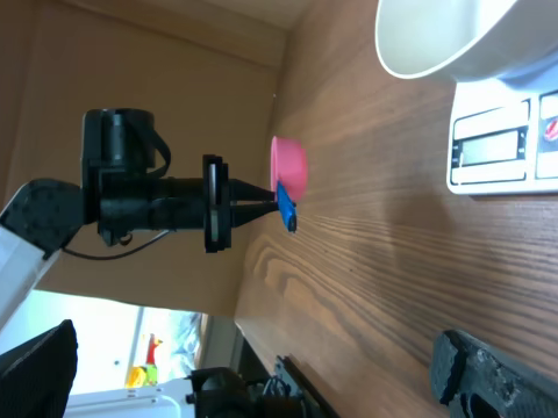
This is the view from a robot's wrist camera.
how far left or right do the fingers have to go to be in line with the white bowl at 451,40
[A] right 150 millimeters
[B] left 150 millimeters
-> A
In the robot's wrist image, does the tool tip move up or down to aim at the white bowl at 451,40?
[A] up
[B] down
-> A
left or right for the pink scoop at 288,172
[A] left
[B] right
-> B
Move the end effector until it points at the scale at 544,123 — how far in each direction, sideways and vertical?
[A] right 181 millimeters / up 21 millimeters
[B] left 181 millimeters / up 21 millimeters
[C] right 181 millimeters / down 21 millimeters
[D] left 181 millimeters / down 21 millimeters
-> A
